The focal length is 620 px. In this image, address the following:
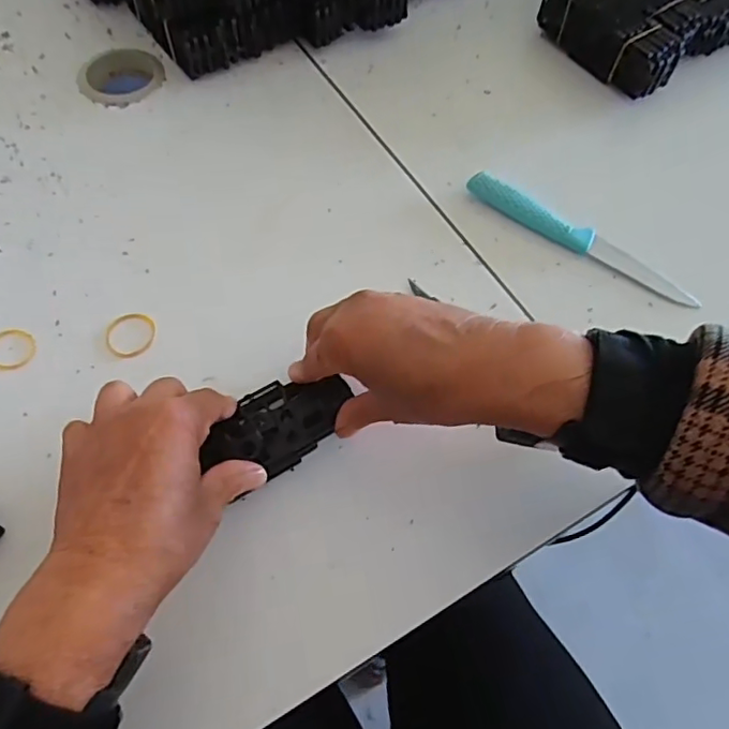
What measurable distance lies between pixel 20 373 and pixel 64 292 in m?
0.065

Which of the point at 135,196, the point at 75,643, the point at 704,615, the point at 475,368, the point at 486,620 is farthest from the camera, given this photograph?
the point at 704,615

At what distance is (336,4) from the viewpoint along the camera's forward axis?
0.537 meters

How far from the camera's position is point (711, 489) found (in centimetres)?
24.5

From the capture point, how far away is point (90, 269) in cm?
43.4

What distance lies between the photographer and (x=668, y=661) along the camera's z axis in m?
1.060

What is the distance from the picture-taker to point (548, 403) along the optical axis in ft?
0.888

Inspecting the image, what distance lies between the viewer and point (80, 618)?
9.03 inches

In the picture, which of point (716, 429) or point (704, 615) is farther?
point (704, 615)

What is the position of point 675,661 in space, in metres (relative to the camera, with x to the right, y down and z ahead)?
(0.524, 0.501, 1.051)

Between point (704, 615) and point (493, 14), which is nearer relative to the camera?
point (493, 14)

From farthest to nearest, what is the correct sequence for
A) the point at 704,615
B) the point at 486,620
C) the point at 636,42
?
1. the point at 704,615
2. the point at 486,620
3. the point at 636,42

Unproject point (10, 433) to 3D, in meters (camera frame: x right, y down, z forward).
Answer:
(-0.212, 0.041, 0.374)

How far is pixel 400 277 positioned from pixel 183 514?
0.771 feet

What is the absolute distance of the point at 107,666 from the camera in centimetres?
22.9

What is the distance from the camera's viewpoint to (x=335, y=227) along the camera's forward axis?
18.14 inches

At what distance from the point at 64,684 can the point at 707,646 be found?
108.9cm

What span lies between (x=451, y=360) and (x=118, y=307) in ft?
0.808

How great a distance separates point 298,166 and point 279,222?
2.31 inches

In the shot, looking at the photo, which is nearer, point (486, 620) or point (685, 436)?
point (685, 436)

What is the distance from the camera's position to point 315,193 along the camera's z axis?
0.476 metres

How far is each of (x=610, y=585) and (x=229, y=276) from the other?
100.5 cm

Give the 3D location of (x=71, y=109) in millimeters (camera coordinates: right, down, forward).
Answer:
(-241, -209, 513)
